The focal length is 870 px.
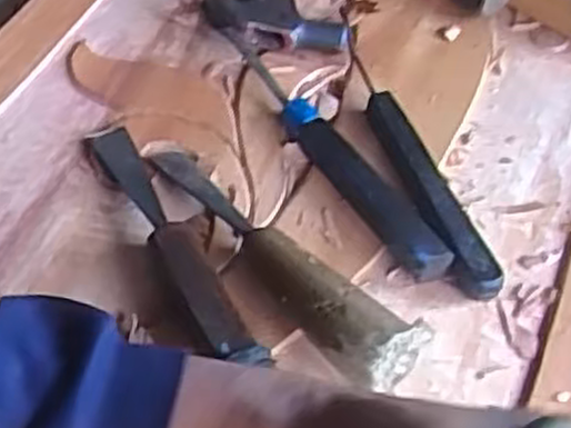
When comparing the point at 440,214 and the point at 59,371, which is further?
the point at 440,214

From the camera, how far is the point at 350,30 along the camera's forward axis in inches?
23.80

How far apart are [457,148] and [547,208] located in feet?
0.220

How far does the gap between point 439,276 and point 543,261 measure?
0.222ft

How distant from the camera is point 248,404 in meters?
0.311

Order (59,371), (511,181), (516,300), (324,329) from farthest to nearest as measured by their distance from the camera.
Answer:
(511,181)
(516,300)
(324,329)
(59,371)

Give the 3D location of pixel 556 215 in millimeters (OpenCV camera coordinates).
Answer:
(161, 1, 535)

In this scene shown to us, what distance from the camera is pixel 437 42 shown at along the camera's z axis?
2.058 feet

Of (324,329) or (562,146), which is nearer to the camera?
(324,329)

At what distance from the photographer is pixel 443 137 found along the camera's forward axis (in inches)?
22.37

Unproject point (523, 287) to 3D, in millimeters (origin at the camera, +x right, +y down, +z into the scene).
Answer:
(132, 41, 499)

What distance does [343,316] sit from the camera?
42.7 cm

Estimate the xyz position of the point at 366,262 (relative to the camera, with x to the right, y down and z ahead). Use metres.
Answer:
(0.046, 0.028, 0.503)

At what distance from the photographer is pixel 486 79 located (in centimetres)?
60.9

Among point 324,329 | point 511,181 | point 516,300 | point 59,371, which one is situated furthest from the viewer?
point 511,181

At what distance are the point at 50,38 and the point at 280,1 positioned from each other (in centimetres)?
16.5

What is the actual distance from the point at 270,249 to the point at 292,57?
18.4 cm

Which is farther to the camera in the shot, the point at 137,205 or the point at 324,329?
the point at 137,205

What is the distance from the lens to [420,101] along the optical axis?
584mm

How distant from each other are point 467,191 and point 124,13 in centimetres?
27.8

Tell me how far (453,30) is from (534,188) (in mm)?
145

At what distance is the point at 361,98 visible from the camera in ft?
1.908

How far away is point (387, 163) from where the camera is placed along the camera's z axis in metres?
0.539
